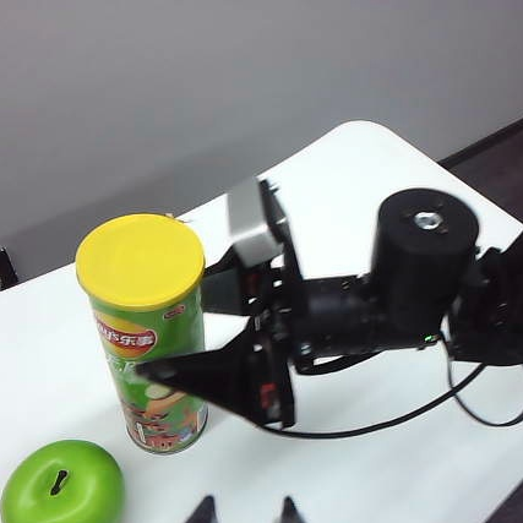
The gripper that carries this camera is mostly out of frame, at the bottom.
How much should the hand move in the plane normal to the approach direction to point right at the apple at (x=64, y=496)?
left: 15.2 cm; down: 22.1 cm
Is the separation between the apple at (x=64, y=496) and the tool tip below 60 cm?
yes
